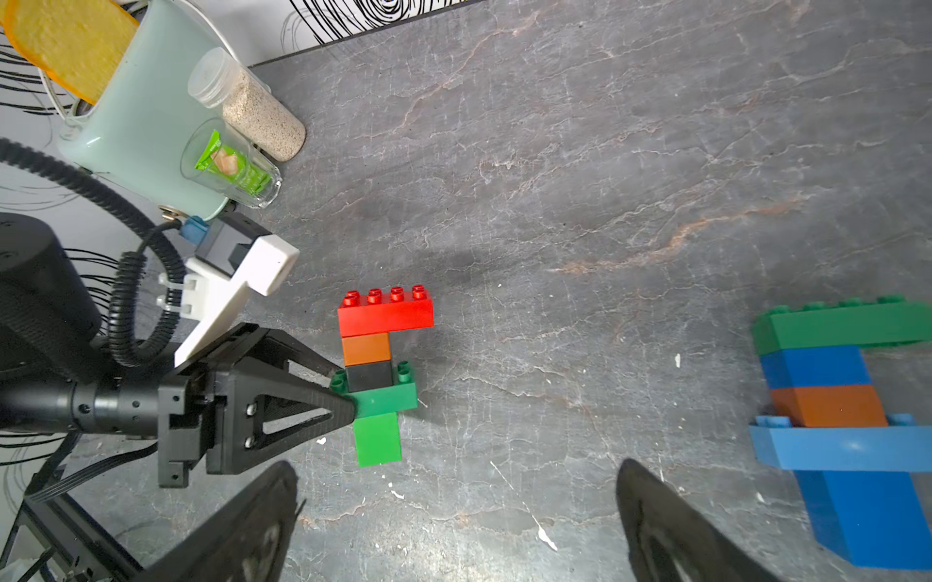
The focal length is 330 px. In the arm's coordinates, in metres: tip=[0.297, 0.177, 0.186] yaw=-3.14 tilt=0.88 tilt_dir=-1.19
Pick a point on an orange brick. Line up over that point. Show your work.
Orange brick: at (817, 407)
Spot straight below the gripper: (553, 438)
Gap right in the picture ≈ 0.144 m
Gap up in the picture ≈ 0.021 m
Picture right, in the arm's axes = (cos(yaw), sin(yaw)) = (cos(-3.14), sin(-3.14)) = (-1.000, -0.002)
Picture up, in the arm's axes = (-sin(yaw), cos(yaw)) = (0.002, -1.000)
Move = gap right × picture right + gap up × picture up = 0.144 × (-1.000, -0.002) + 0.021 × (0.002, -1.000) = (-0.144, -0.021) m
Goal = tip + move = (0.297, 0.177) + (-0.144, -0.021) = (0.153, 0.156) m
Length of the move = √((-0.144)² + (-0.021)²) = 0.146 m
Lined up already (within 0.02 m)? 0.146 ≥ 0.02, so no
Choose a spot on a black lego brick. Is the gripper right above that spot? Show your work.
Black lego brick: at (367, 377)
Spot straight below the gripper: (553, 438)
Gap right in the picture ≈ -0.115 m
Gap up in the picture ≈ 0.038 m
Picture right, in the arm's axes = (cos(yaw), sin(yaw)) = (cos(-3.14), sin(-3.14)) = (-1.000, -0.002)
Picture up, in the arm's axes = (-sin(yaw), cos(yaw)) = (0.002, -1.000)
Move = gap right × picture right + gap up × picture up = -0.115 × (-1.000, -0.002) + 0.038 × (0.002, -1.000) = (0.115, -0.038) m
Goal = tip + move = (0.297, 0.177) + (0.115, -0.038) = (0.412, 0.139) m
Length of the move = √(0.115² + (-0.038)²) = 0.121 m
Lined up (within 0.02 m)? 0.121 ≥ 0.02, so no
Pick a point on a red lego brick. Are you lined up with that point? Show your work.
Red lego brick: at (367, 316)
Spot straight below the gripper: (553, 438)
Gap right in the picture ≈ -0.106 m
Gap up in the picture ≈ 0.075 m
Picture right, in the arm's axes = (cos(yaw), sin(yaw)) = (cos(-3.14), sin(-3.14)) = (-1.000, -0.002)
Picture up, in the arm's axes = (-sin(yaw), cos(yaw)) = (0.002, -1.000)
Move = gap right × picture right + gap up × picture up = -0.106 × (-1.000, -0.002) + 0.075 × (0.002, -1.000) = (0.106, -0.075) m
Goal = tip + move = (0.297, 0.177) + (0.106, -0.075) = (0.403, 0.102) m
Length of the move = √(0.106² + (-0.075)²) = 0.130 m
Lined up (within 0.02 m)? 0.130 ≥ 0.02, so no
